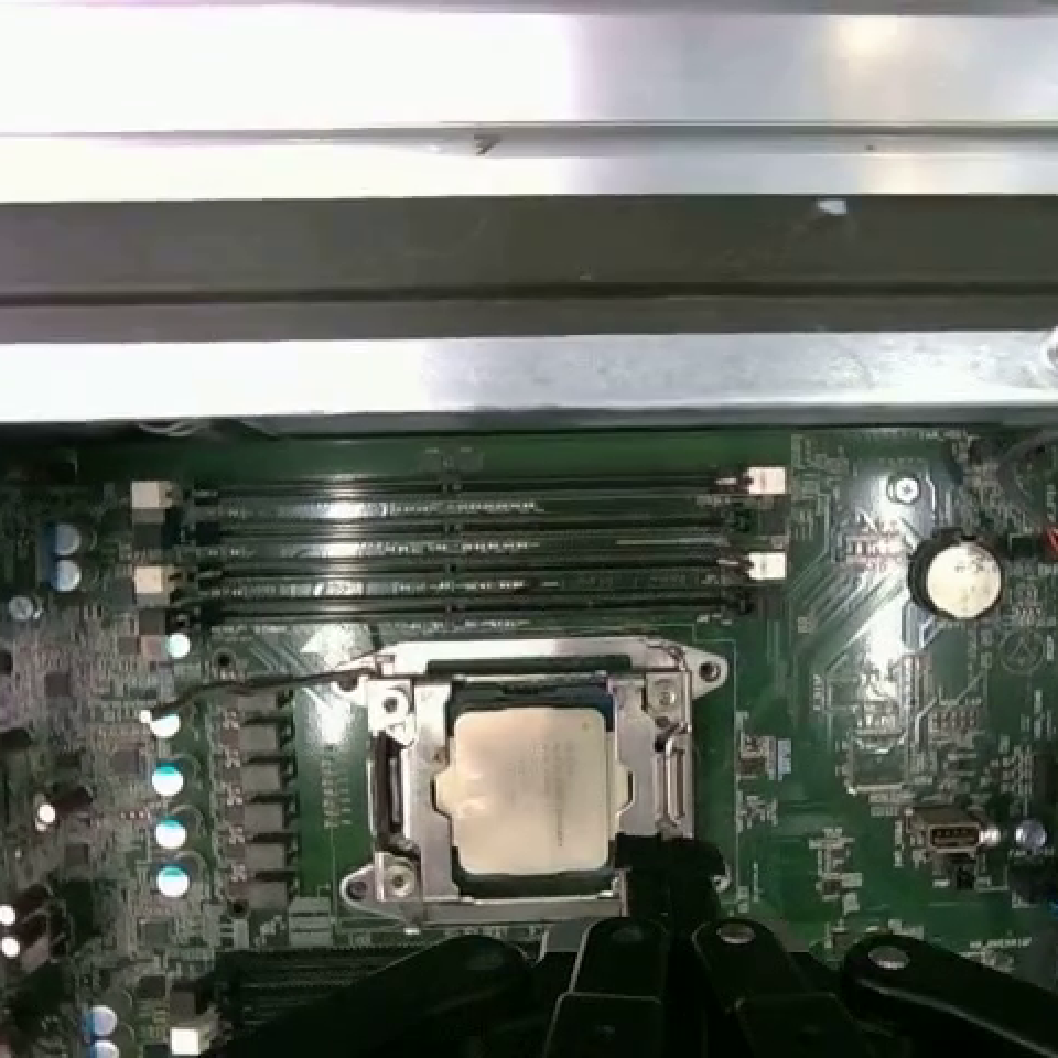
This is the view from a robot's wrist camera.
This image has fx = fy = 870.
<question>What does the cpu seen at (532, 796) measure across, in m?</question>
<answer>0.045</answer>
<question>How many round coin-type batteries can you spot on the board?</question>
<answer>Just one</answer>
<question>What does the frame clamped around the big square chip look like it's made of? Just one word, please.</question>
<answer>Metal</answer>
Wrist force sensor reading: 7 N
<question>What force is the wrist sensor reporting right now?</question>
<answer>The wrist sensor is reporting a force of 7 N.</answer>
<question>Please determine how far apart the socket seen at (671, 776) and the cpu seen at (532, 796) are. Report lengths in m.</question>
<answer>0.037</answer>
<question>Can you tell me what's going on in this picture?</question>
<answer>A black gripper reaches in over a green computer circuit board with a processor, memory slots and a coin-shaped battery, next to some shiny silvery bars.</answer>
